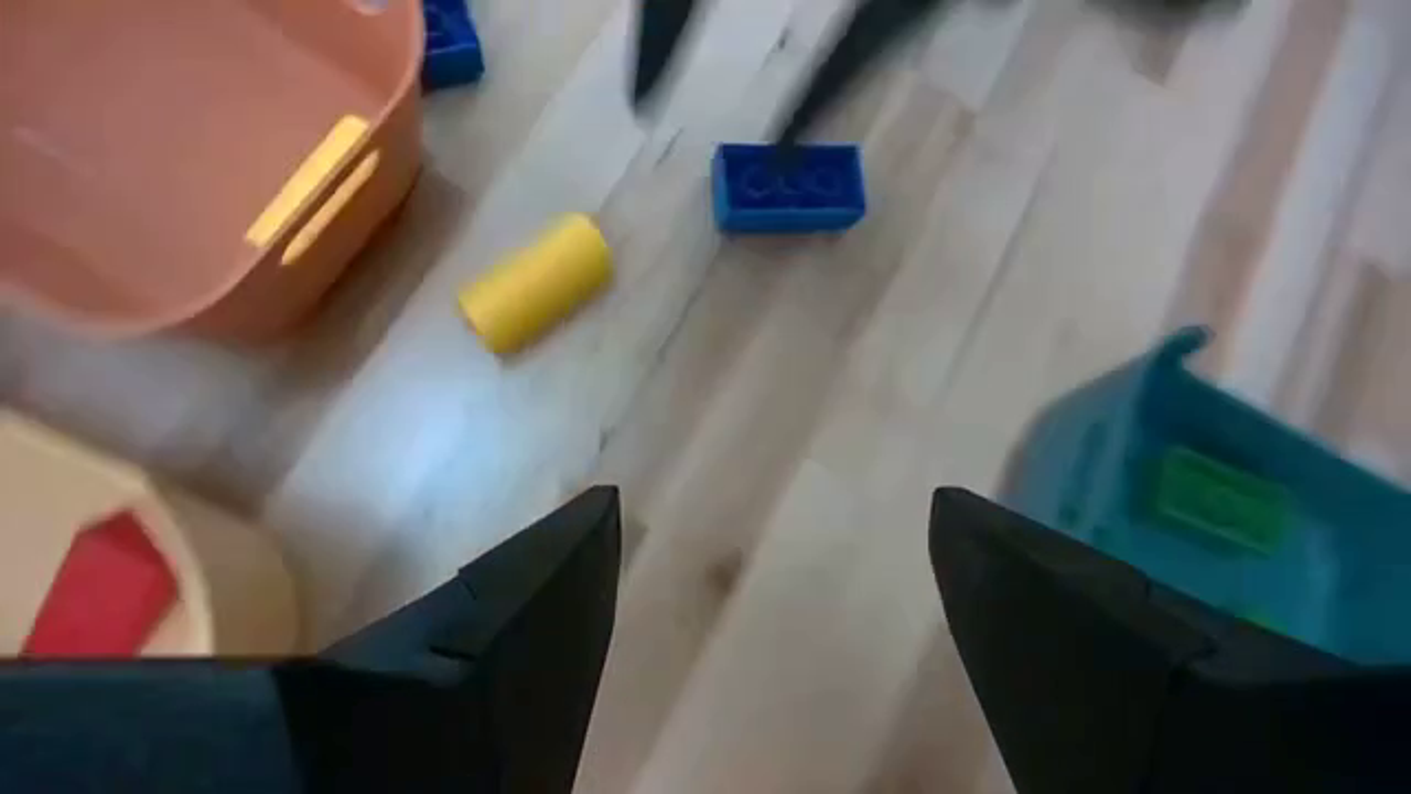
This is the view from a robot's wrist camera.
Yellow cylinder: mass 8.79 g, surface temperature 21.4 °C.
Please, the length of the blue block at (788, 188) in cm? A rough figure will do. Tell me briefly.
Roughly 7 cm.
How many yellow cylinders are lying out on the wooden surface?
Just one.
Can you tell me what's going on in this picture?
Dark gripper jaws hover over a wood-look surface scattered with a few colourful toy blocks and several plastic containers.
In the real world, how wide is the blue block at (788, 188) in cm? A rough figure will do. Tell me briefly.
Around 4 cm, I'd say.
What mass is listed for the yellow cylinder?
8.79 g
